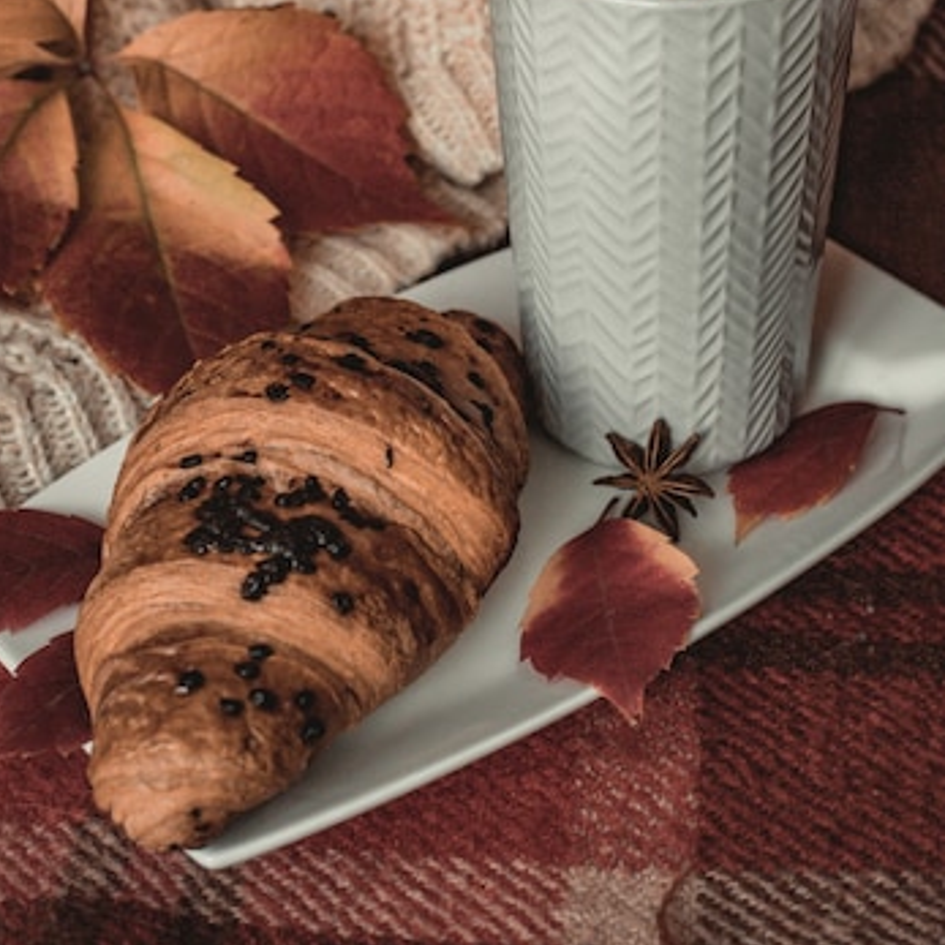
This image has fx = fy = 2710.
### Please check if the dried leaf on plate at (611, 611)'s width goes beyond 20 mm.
yep

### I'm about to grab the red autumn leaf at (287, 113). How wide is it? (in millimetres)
45 mm

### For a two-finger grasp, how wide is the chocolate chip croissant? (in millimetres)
74 mm

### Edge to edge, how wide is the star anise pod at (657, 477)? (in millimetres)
27 mm

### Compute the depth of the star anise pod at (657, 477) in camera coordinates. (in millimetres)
601 mm

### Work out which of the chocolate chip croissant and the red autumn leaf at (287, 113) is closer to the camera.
the chocolate chip croissant

